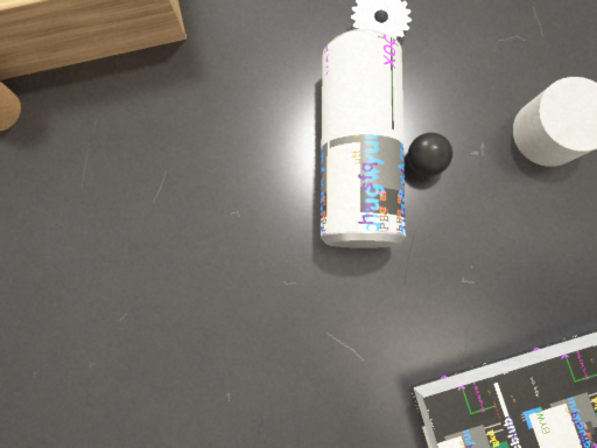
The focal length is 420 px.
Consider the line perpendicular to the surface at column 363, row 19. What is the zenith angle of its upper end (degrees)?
About 0 deg.
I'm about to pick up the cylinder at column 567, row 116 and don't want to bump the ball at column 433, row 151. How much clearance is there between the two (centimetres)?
About 5.4 centimetres.
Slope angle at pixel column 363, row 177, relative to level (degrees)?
About 8 deg.
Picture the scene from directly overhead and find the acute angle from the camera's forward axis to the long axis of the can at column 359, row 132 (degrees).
About 1 deg.
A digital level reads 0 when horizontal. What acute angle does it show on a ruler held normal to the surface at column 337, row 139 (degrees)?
About 46 deg.
